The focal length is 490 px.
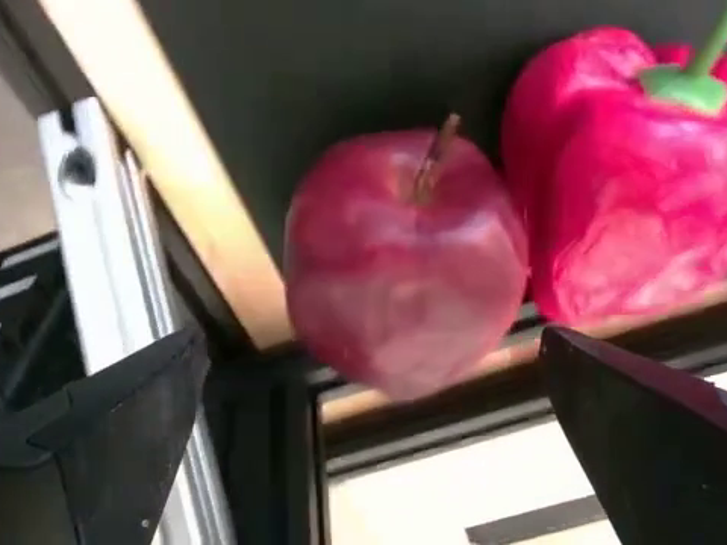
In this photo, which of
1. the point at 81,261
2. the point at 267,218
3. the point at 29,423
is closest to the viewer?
the point at 29,423

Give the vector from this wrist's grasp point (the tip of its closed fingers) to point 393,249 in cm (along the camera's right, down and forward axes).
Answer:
(0.3, -2.5, 2.9)

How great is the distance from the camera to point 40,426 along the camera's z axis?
0.202ft

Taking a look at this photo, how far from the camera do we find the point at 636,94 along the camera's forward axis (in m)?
0.138

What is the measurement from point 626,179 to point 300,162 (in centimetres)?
9.9

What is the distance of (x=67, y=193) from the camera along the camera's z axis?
13.7 centimetres

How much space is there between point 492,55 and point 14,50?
13.9 centimetres

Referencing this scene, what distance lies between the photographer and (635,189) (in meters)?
0.138

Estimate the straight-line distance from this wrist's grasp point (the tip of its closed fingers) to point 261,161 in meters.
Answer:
0.089

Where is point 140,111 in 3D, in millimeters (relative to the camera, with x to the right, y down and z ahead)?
(-71, -51, 153)

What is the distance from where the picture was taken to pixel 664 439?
75mm

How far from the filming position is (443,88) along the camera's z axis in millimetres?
160

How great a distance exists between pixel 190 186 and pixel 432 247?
3.39 inches

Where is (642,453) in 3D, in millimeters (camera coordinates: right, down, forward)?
(44, 28, 79)

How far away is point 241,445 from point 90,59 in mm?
140

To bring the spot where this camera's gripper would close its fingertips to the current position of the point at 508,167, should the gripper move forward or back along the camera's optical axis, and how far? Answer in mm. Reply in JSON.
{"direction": "forward", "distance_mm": 57}

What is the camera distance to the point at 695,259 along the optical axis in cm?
15.8

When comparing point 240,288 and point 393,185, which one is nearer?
point 393,185

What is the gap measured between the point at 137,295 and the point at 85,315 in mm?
14

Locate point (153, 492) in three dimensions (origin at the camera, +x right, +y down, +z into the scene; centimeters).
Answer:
(-3.6, 3.7, 8.1)

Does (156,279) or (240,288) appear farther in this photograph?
(240,288)

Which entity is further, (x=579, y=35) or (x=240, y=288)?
(x=240, y=288)

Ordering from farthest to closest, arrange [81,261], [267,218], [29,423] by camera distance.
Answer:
1. [267,218]
2. [81,261]
3. [29,423]

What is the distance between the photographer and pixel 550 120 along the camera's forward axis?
0.145 metres

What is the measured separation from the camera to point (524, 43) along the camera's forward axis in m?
0.155

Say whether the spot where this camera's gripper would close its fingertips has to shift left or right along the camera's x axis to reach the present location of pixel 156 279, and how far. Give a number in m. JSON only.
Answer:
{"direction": "left", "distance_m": 0.068}

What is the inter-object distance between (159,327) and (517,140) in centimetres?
12.4
